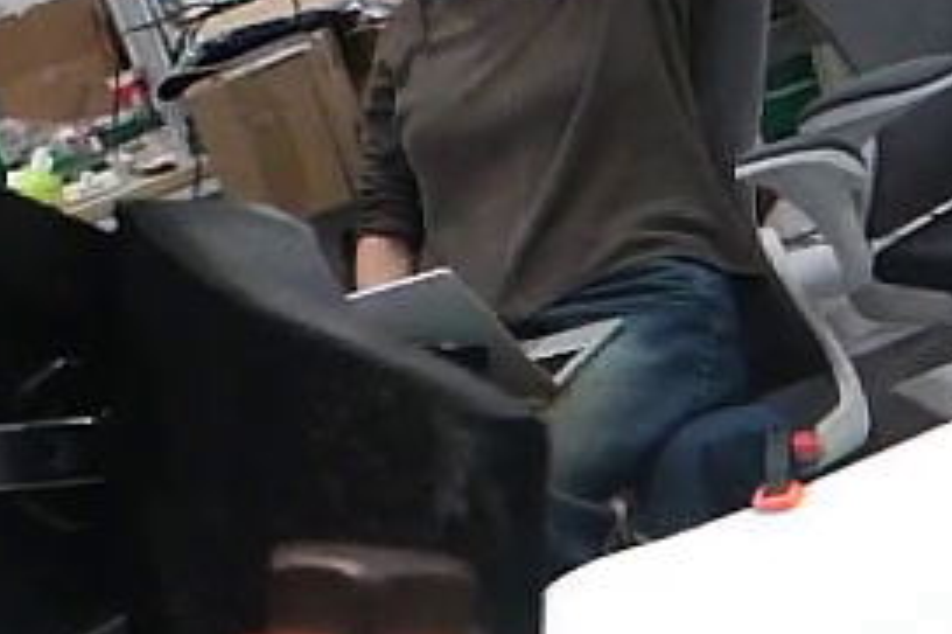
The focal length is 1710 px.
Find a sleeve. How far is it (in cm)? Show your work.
Pixel: (390, 208)
Endpoints: (390, 33), (390, 236)
Size in the image = 236 - 33 = 203 px
Real size ≈ 24.5 cm
Depth = focal length × real size / size in the image = 1710 × 24.5 / 203 = 206.4 cm
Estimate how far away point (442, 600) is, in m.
0.111
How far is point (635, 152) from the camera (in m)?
1.805
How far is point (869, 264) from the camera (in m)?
1.868
